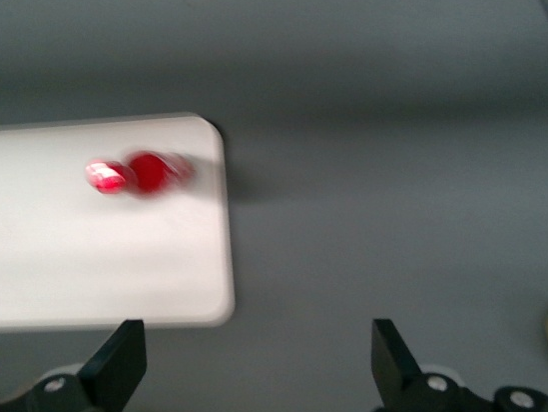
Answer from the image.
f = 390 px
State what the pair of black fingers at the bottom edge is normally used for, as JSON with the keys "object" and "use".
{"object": "gripper fingers", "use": "grasping and holding objects"}

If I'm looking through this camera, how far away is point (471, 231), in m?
Point (471, 231) sits about 0.492 m away.

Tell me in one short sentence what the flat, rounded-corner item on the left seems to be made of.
It seems to be made of smooth plastic.

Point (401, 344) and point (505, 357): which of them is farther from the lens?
The more distant is point (505, 357).

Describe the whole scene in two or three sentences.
A white tray with rounded corners lies on a plain grey surface, reaching past the left edge of the view. A small, shiny red object, blurred in the photo, sits near the tray's upper right. Two black gripper fingers show along the bottom.

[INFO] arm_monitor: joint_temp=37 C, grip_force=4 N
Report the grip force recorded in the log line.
4 N

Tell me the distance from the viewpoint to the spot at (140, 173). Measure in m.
0.399 m from the camera.

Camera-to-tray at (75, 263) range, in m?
Estimated at 0.536 m.

